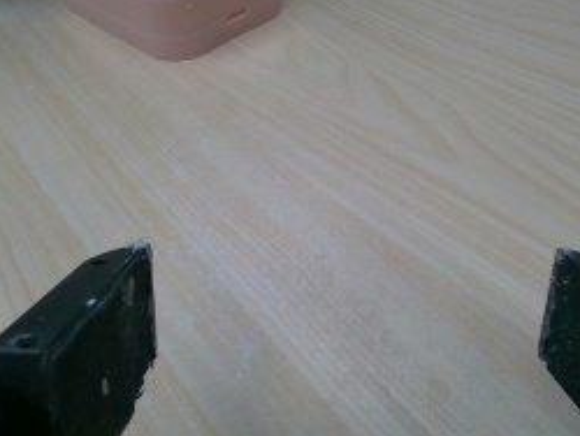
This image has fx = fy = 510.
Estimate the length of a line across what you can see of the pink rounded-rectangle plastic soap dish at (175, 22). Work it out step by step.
Real size ≈ 12.1 cm
Edges: (70, 8), (277, 8)
Apparent size = 277 - 70 = 207 px
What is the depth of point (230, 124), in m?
0.219
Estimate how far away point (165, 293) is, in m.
0.162
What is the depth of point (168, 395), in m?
0.140
